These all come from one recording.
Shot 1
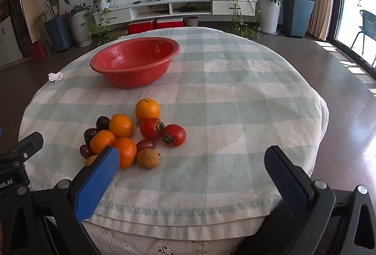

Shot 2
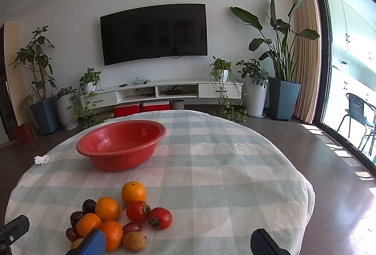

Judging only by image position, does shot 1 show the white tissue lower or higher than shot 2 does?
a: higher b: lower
a

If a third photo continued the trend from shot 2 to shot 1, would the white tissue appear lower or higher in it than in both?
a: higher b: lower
a

